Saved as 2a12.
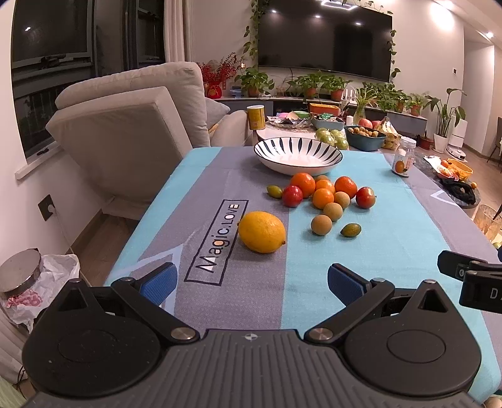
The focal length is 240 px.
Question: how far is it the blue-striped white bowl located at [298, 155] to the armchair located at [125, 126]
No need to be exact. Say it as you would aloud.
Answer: Forty-six centimetres.

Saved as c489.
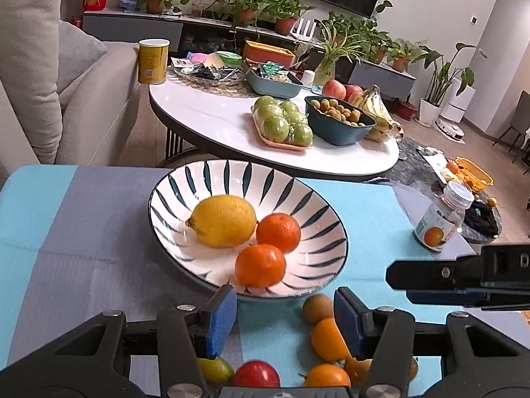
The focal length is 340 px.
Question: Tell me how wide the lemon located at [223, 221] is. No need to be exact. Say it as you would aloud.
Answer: Six centimetres.

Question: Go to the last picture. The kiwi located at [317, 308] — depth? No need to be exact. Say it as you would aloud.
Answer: Twenty-five centimetres.

